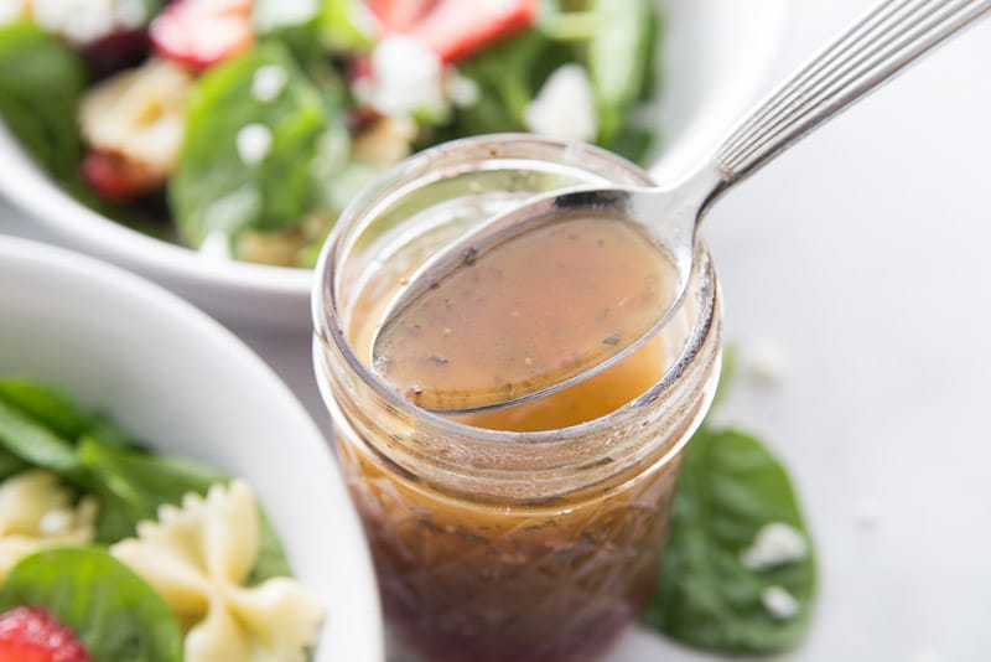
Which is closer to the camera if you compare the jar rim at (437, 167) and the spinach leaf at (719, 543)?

the jar rim

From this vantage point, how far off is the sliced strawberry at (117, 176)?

Roughly 42.2 cm.

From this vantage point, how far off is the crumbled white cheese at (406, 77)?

That's 41.1 cm.

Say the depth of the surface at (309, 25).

Roughly 42.1 cm.

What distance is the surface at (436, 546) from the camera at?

34.5 cm or so.

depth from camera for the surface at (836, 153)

The camera is 46.0 cm from the surface at (836, 153).

